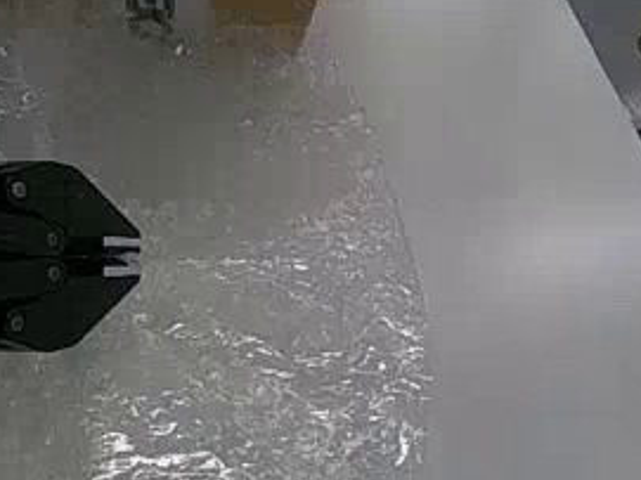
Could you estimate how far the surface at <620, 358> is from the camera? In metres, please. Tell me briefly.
From the viewpoint of this photo, the surface at <620, 358> is 0.299 metres away.
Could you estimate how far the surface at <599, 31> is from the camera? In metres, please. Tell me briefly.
From the viewpoint of this photo, the surface at <599, 31> is 2.438 metres away.
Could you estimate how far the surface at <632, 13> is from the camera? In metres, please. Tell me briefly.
From the viewpoint of this photo, the surface at <632, 13> is 2.672 metres away.
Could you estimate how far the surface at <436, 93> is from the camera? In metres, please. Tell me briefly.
From the viewpoint of this photo, the surface at <436, 93> is 0.344 metres away.
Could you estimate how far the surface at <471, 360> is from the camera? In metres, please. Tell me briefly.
From the viewpoint of this photo, the surface at <471, 360> is 0.257 metres away.
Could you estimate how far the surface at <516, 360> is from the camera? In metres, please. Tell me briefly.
From the viewpoint of this photo, the surface at <516, 360> is 0.268 metres away.
